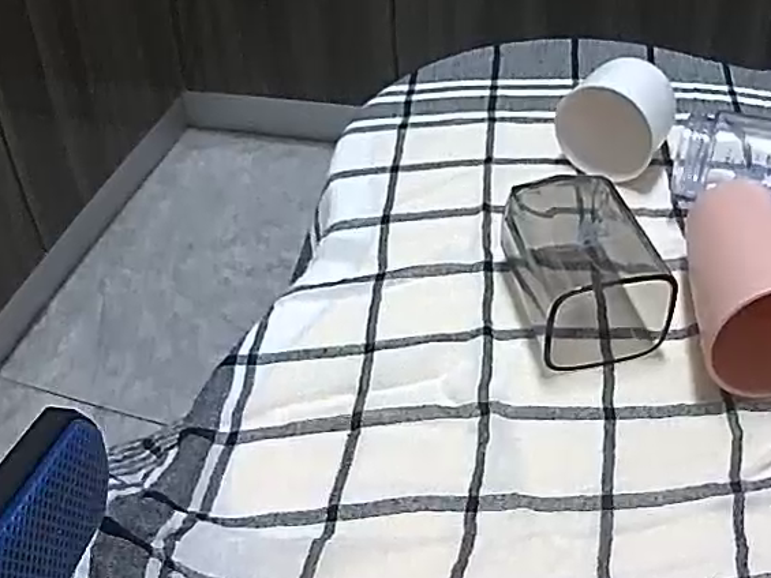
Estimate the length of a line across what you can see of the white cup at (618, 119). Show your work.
Actual size ~ 6.5 cm
Endpoints: (582, 83), (655, 156)
Apparent size = sqrt((655 - 582)**2 + (156 - 83)**2) = 103 px
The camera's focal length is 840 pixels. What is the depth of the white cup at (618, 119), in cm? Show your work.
Depth = focal length * actual size / apparent size = 840 * 6.5 / 103 = 53.0 cm
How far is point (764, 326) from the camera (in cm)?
39.6
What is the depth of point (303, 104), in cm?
139.7
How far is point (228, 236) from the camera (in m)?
1.257
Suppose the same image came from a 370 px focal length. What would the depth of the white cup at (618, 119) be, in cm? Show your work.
Depth = focal length * actual size / apparent size = 370 * 6.5 / 103 = 23.3 cm
